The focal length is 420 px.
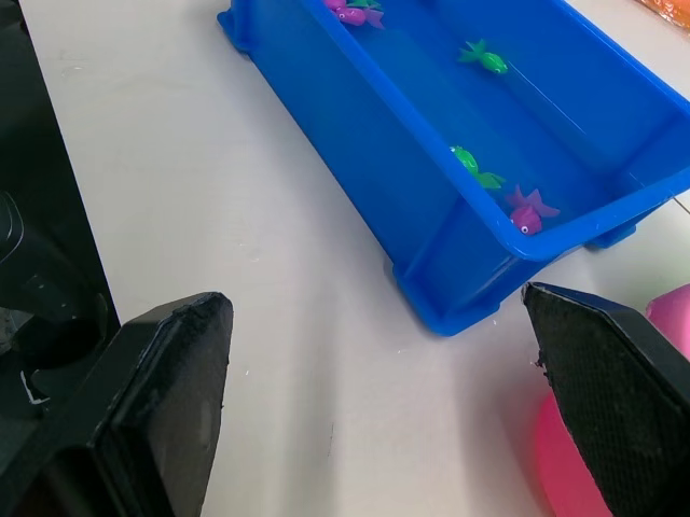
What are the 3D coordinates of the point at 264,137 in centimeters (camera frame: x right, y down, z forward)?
(-5.3, -7.8, 27.7)

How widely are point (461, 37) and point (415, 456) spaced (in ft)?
1.101

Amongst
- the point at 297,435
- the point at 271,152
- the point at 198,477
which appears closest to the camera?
the point at 198,477

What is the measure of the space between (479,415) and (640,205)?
12.7 centimetres

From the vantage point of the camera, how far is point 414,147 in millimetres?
186

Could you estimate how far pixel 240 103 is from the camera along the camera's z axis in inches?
11.36

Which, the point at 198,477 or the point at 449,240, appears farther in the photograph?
the point at 449,240

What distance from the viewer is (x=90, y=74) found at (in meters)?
0.274

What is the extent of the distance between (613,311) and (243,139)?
0.245 m

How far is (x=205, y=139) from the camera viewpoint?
266mm

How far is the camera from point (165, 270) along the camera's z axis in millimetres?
215

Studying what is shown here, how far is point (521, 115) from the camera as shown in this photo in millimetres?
338

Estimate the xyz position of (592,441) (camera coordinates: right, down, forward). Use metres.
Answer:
(0.044, 0.033, 0.074)

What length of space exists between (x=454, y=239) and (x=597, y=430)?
0.404 feet

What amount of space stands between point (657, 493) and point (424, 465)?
146mm

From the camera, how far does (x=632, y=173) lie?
30.8 cm

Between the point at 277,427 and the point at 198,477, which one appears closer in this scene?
the point at 198,477

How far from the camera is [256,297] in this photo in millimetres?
218

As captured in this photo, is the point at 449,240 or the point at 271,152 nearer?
the point at 449,240

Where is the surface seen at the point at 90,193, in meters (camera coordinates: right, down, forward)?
(-0.139, -0.034, 0.229)

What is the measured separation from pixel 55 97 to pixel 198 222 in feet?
0.421

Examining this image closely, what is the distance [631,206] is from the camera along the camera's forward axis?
0.630ft

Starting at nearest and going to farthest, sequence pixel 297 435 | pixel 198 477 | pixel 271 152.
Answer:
pixel 198 477 < pixel 297 435 < pixel 271 152
